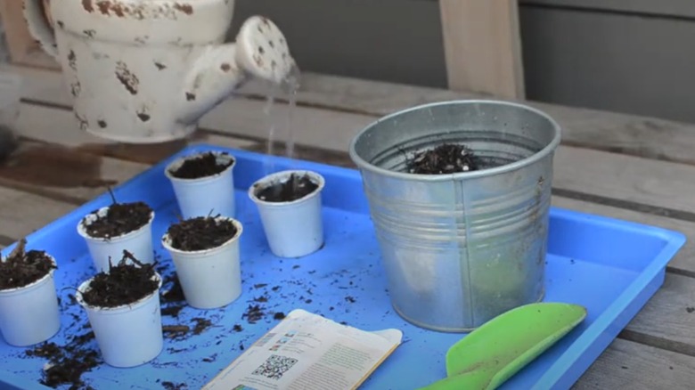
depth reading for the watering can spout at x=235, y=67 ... 95.8 centimeters
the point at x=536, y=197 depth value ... 88.1 centimeters
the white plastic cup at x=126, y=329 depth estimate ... 89.9 centimeters
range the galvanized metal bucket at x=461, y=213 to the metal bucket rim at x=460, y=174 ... 2.8 centimeters
